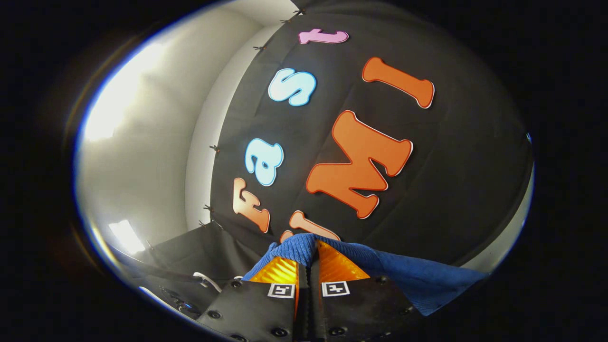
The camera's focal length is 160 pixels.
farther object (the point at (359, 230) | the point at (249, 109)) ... The point at (249, 109).
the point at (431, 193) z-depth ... 442 mm.
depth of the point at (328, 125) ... 546 mm.
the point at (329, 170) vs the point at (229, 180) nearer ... The point at (329, 170).
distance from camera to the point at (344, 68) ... 455 mm.
